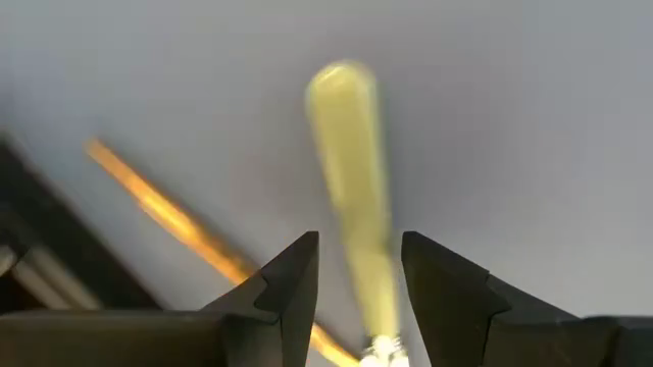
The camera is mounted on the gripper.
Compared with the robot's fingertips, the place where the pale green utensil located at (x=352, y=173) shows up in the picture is higher.
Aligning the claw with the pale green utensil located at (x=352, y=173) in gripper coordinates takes 0.002 metres to the left and 0.022 metres up.
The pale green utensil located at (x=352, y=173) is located 0.024 metres from the end effector's fingertips.
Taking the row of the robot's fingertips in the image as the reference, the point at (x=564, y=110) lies above it.
